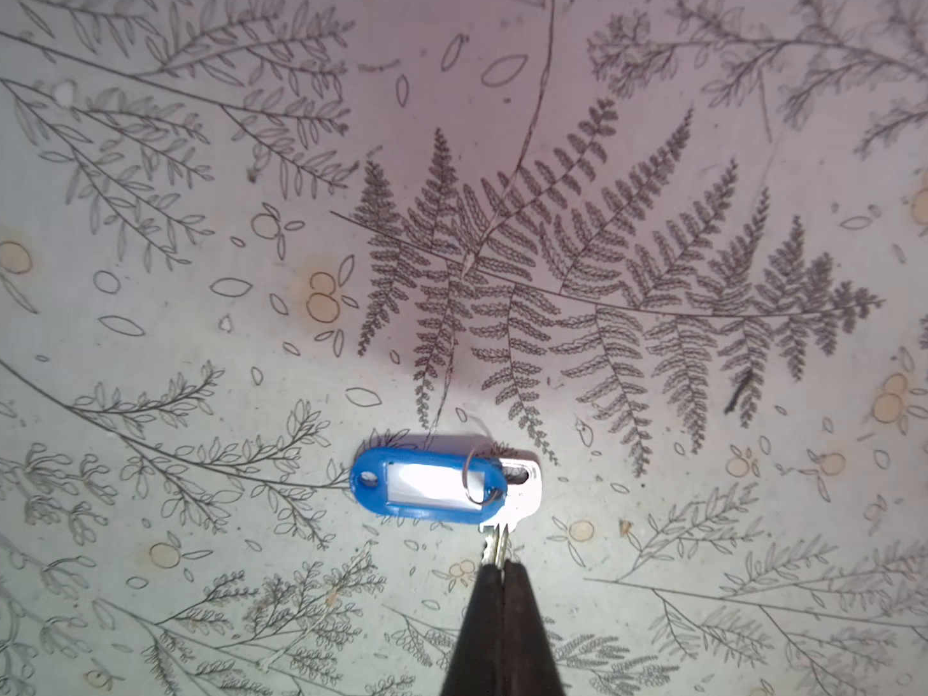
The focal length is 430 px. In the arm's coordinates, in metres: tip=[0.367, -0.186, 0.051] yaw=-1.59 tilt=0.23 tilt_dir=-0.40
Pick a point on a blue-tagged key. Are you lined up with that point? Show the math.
Blue-tagged key: pixel (521, 487)
Going straight down, the gripper lands at: (487, 483)
Error right in the image ≈ 0.011 m
Error up in the image ≈ -0.004 m
Image right, in the arm's axes = (cos(yaw), sin(yaw)) = (cos(-1.59), sin(-1.59)) = (-0.019, -1.000)
Image up, in the arm's axes = (-sin(yaw), cos(yaw)) = (1.000, -0.019)
Move = error right × image right + error up × image up = 0.011 × (-0.019, -1.000) + (-0.004) × (1.000, -0.019) = (-0.004, -0.011) m
New position = tip + move = (0.367, -0.186) + (-0.004, -0.011) = (0.363, -0.197) m
Length of the move = √((-0.004)² + (-0.011)²) = 0.012 m
Lined up (within 0.02 m)? 0.012 < 0.02, so yes
